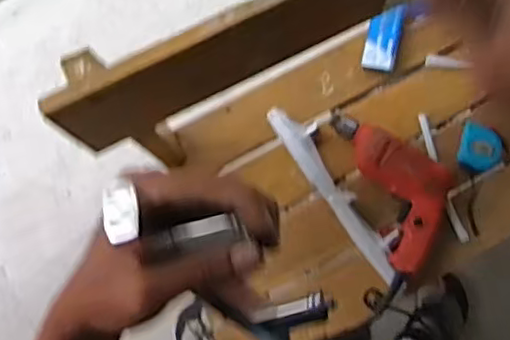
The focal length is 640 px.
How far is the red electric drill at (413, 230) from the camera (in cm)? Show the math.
Edges: (338, 114), (396, 294)
Actual size ≈ 29.4 cm
Size in pixels = √((396 − 338)² + (294 − 114)²) = 189 px
Distance = focal length × actual size / size in pixels = 640 × 29.4 / 189 = 99.6 cm
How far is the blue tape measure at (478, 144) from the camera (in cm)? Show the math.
Edges: (474, 120), (474, 175)
Actual size ≈ 8.6 cm
Size in pixels = 175 − 120 = 55 px
Distance = focal length × actual size / size in pixels = 640 × 8.6 / 55 = 100.1 cm
